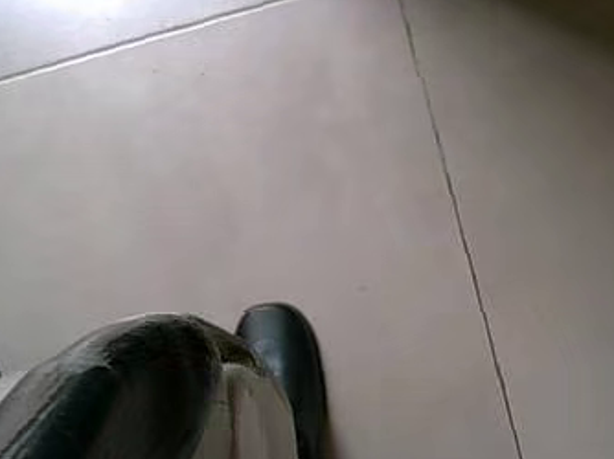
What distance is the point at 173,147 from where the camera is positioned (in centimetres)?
66.6

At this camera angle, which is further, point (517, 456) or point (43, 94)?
point (43, 94)

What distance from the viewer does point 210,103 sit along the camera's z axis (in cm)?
66.2

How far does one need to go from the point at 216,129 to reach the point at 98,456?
1.977ft

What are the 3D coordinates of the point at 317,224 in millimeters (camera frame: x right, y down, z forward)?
(10, -3, 642)

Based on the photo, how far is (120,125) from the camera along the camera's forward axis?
0.674 m

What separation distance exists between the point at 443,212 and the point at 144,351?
0.555m

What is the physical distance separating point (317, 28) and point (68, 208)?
0.876 ft

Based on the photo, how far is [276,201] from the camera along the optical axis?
0.649 meters

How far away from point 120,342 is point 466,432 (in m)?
0.569

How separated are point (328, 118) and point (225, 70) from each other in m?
0.099

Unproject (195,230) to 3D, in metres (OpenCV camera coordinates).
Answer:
(-0.095, 0.002, 0.660)

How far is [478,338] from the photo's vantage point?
2.009 ft

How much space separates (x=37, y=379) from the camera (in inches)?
3.20

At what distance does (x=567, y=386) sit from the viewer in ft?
1.977

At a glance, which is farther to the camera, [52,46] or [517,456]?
[52,46]

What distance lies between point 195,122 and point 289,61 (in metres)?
0.096

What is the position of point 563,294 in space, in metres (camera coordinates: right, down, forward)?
(0.216, 0.055, 0.608)

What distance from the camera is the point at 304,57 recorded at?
65.0 cm

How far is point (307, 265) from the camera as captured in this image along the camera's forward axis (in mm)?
643
